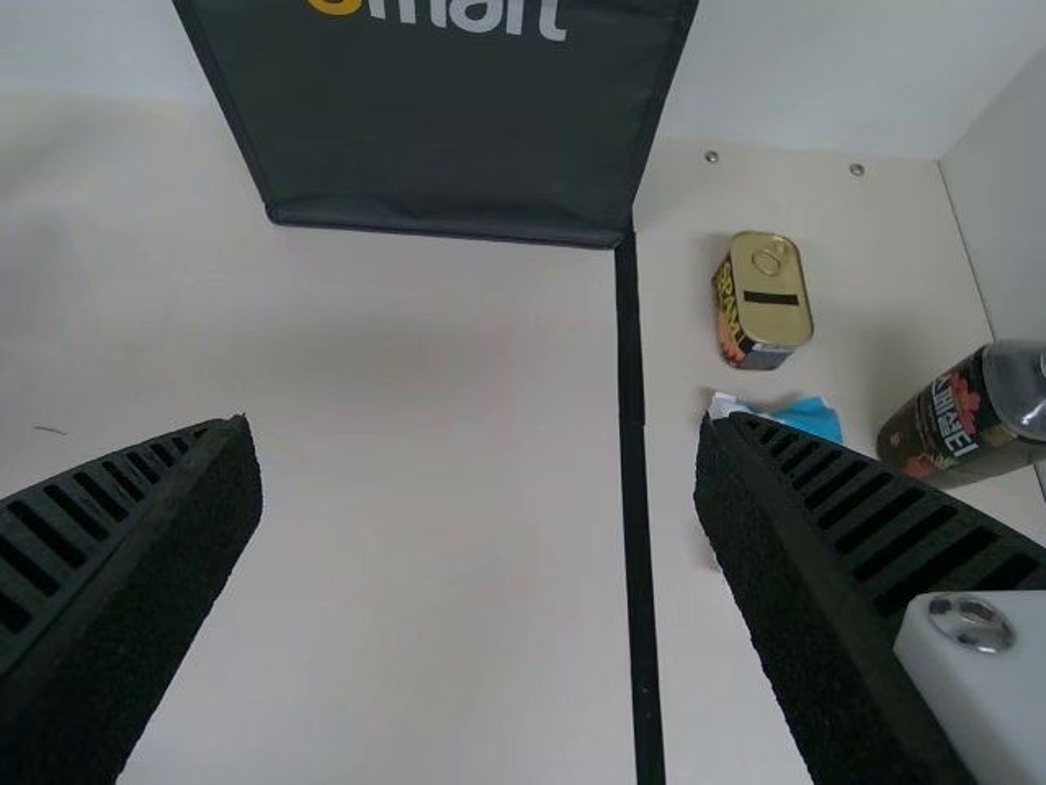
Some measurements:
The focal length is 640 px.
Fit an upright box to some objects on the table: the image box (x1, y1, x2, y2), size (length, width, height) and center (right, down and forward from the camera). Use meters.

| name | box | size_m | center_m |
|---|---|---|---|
| yellow tin can | [713, 231, 814, 370] | [0.100, 0.062, 0.046] | [0.177, -0.065, 0.493] |

